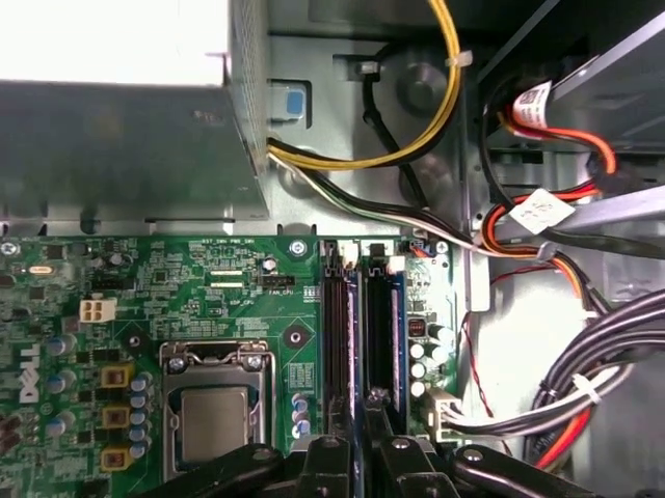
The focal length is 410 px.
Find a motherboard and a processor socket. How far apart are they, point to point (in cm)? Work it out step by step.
Motherboard: at (157, 281), depth ~ 19.5 cm
Processor socket: at (212, 415), depth ~ 18.9 cm
Offset across the image ~ 6.7 cm
Depth offset = 19.5 - 18.9 = 0.6 cm
Total distance = sqrt(offset across the image**2 + depth offset**2) = sqrt(6.7**2 + 0.6**2) = 6.7 cm
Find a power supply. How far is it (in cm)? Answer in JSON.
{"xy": [115, 103], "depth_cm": 6.7}
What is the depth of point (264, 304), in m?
0.200
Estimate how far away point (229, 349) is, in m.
0.195
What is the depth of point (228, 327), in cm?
19.7
